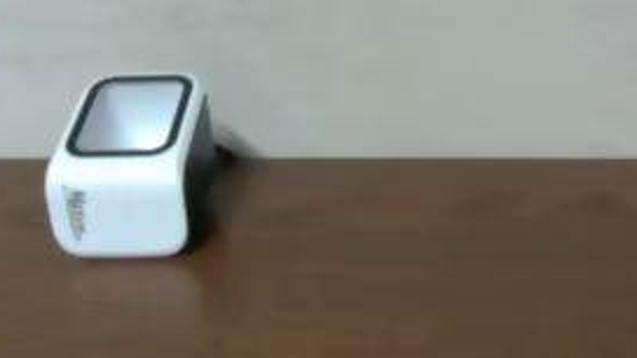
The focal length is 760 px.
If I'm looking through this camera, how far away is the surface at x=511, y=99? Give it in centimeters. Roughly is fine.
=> I'd estimate 58 cm.
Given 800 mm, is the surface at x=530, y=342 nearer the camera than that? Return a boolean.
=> True
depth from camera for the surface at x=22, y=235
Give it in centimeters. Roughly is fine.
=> Its depth is about 56 cm.
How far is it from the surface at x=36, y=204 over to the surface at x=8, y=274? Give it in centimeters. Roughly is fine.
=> They're about 10 cm apart.
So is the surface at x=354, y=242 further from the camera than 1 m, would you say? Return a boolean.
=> False
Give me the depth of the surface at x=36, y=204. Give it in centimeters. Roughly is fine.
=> Around 60 cm.
